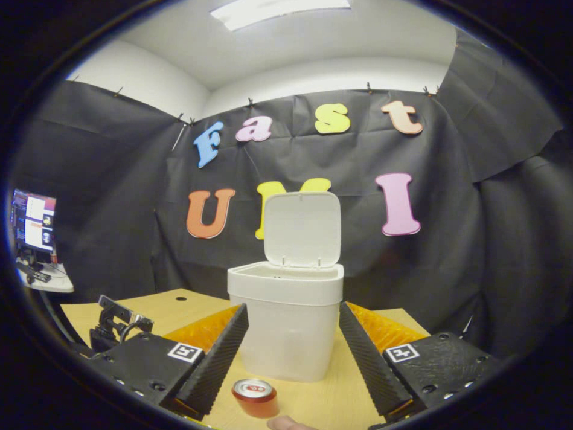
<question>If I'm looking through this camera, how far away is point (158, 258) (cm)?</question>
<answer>Around 96cm.</answer>
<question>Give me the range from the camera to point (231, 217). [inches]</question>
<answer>37in or so.</answer>
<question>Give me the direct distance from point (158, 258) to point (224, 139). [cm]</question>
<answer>It's about 94cm.</answer>
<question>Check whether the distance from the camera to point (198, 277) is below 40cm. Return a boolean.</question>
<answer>False</answer>
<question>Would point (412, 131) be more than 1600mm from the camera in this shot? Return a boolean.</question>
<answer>False</answer>
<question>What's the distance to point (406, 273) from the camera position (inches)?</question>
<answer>25in from the camera.</answer>
